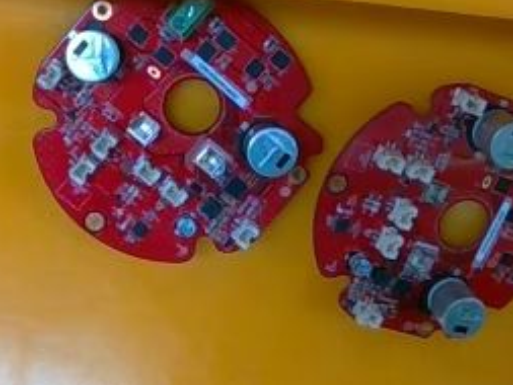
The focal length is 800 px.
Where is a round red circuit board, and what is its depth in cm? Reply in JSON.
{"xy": [118, 161], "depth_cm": 26.1}
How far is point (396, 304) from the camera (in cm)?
28.0
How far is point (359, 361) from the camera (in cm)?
29.8
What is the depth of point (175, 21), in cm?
25.4
